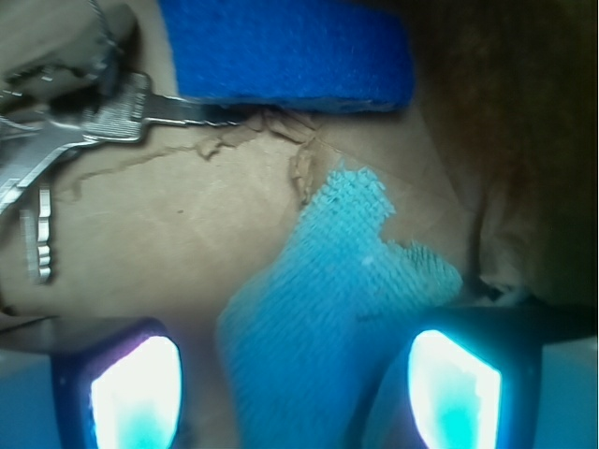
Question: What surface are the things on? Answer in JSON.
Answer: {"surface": "creased brown surface, like cardboard or paper"}

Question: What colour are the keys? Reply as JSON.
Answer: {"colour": "silver"}

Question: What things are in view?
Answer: There are some metal keys, a royal-blue fuzzy block, a light blue textured cloth-like item, and two glowing gripper fingers on a brown surface.

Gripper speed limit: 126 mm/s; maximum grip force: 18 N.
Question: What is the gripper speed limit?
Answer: The gripper speed limit is 126 mm/s.

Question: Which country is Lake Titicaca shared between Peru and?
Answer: Bolivia

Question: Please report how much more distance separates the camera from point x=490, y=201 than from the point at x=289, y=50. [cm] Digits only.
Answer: 2.0

